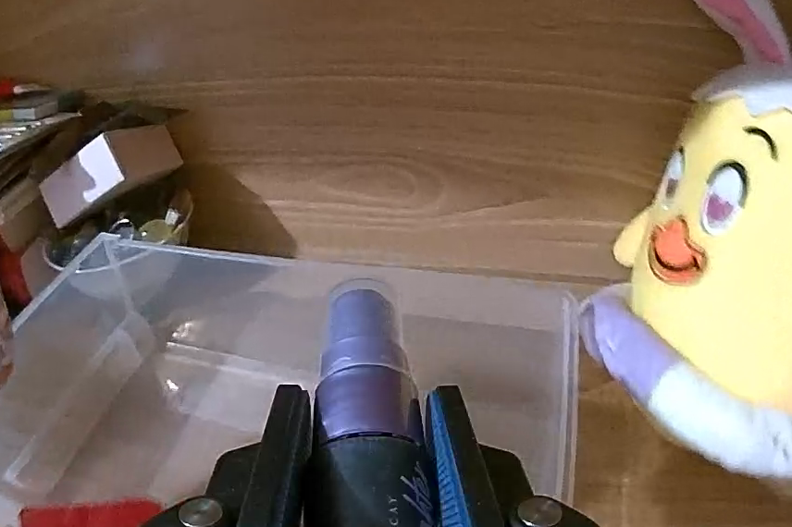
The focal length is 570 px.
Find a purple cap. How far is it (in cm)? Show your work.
Pixel: (365, 387)
Opposite edges: (321, 359), (406, 359)
Size in the image = 406 - 321 = 85 px
True size ≈ 1.8 cm
Depth = focal length * true size / size in the image = 570 * 1.8 / 85 = 12.1 cm
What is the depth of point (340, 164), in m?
0.366
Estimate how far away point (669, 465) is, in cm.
24.3
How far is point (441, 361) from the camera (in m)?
0.288
